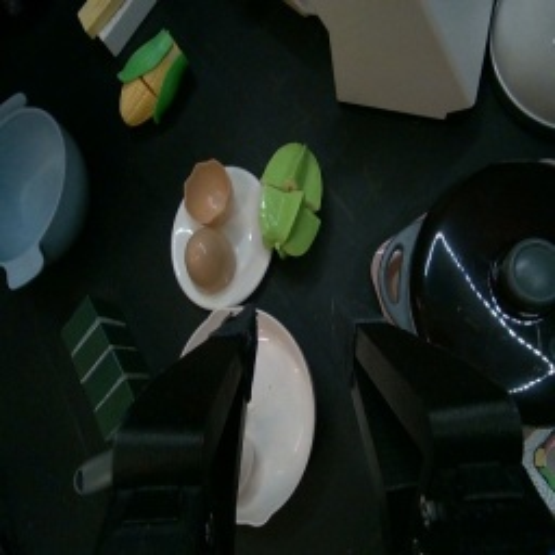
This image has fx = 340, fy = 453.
how far behind the spot at (493, 174), depth-wise, is the spot at (81, 436) (centimeters)?
11.8
Let me know how far beyond the kettle at (488, 250) the white bowl at (278, 415) sits along the viewing direction. In centimeters, please.
7.2
how far between the kettle at (488, 250) and the white bowl at (278, 415)
In centimeters, please.
16.0
